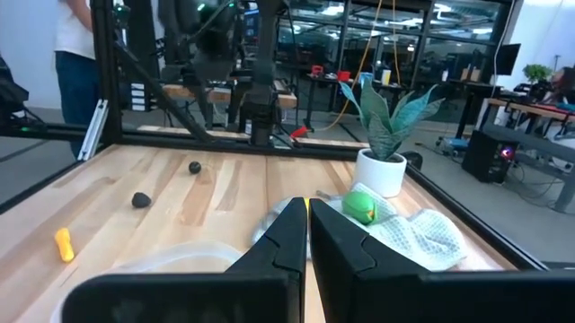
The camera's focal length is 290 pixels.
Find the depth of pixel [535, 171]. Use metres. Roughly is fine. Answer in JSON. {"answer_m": 3.52}
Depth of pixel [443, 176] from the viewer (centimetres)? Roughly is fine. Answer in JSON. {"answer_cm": 330}
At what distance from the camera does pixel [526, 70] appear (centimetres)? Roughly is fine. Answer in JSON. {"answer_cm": 356}
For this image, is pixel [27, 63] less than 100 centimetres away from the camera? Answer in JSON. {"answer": false}
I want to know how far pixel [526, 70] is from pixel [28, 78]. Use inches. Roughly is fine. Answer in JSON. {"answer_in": 234}
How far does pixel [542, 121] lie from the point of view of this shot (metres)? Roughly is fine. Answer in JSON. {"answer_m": 3.32}
